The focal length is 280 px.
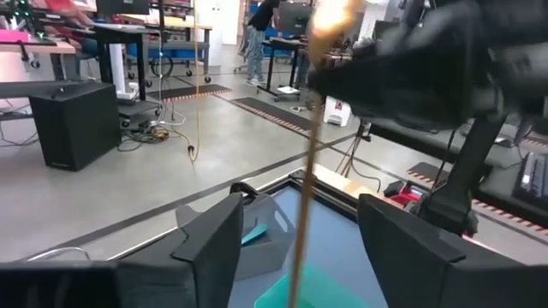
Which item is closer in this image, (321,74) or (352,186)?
(321,74)

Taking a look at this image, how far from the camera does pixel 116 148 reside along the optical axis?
2.54 metres

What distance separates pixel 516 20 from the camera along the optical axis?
0.419 feet

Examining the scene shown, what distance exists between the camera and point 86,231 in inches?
62.97

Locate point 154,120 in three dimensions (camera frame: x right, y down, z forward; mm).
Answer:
(-1392, -416, 3154)

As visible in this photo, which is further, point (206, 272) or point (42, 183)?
point (42, 183)

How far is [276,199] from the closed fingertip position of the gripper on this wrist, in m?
0.61

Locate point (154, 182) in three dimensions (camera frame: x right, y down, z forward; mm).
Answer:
(-946, 203, 2144)

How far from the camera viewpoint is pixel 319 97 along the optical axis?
14.8 cm

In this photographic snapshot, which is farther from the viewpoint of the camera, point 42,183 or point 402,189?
point 42,183

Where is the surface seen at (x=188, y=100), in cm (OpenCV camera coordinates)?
(-126.9, -81.2, 400.5)

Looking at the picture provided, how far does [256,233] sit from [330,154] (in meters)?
2.60

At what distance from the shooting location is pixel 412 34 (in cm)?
14.8

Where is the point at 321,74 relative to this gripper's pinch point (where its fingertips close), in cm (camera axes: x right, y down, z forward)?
(1.3, -6.1, 3.3)

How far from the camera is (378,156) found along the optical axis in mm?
3177

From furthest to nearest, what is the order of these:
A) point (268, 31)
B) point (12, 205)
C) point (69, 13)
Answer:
point (268, 31) → point (69, 13) → point (12, 205)

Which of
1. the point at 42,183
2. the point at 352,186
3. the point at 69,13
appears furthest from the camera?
the point at 69,13

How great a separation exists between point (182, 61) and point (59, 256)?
13.228 feet

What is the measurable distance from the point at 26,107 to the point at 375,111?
3.22 meters

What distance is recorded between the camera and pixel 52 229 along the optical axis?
157.6cm

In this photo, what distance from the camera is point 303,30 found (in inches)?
166.85

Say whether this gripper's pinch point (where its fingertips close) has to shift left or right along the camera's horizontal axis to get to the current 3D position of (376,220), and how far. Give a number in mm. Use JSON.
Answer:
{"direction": "right", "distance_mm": 22}

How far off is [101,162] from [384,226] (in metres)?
2.66

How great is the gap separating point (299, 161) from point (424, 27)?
2693mm

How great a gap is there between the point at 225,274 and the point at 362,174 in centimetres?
279.8

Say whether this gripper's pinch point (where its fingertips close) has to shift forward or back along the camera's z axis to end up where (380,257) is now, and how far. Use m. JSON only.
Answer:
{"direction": "back", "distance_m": 0.022}

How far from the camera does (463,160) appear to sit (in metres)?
0.51
